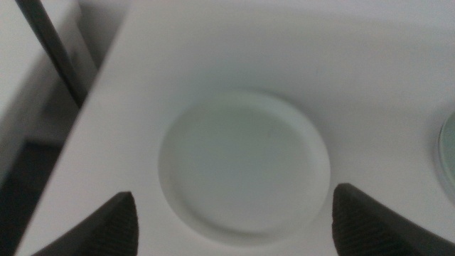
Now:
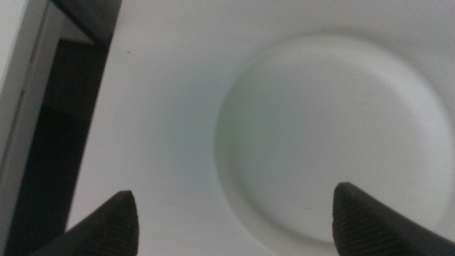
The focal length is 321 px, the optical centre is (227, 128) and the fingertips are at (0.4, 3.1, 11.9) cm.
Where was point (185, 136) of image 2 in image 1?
[139, 160]
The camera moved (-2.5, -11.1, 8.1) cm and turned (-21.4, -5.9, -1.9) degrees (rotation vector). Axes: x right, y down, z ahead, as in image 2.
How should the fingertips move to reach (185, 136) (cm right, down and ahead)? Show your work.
Match in image 1: (139, 160)
Lens distortion: small
Without the rotation = (139, 160) rotated by (21.4, 5.9, 1.9) degrees = (173, 36)
Parallax in y = 36 - 136 = -100 px
Pixels from centre = 36 - 128 = -92 px
Depth = (focal length * move down - pixels from centre * move ahead) / parallax = (321 * (-11.1) - (-92) * 8.1) / (-100) = (-3563.1 - (-745.2)) / (-100) = -2817.9 / (-100) = 28.2 cm
Right of the camera = (x - centre x) * depth / focal length = (185 - 227) * 28.2 / 321 = -3.7 cm
Down from the camera = (y - centre y) * depth / focal length = (136 - 128) * 28.2 / 321 = 0.7 cm
Offset = (right, down, depth) - fingertips = (-3.7, 0.7, 28.2) - (0.4, 3.1, 11.9) = (-4.1, -2.4, 16.3) cm
Between the fingers? no
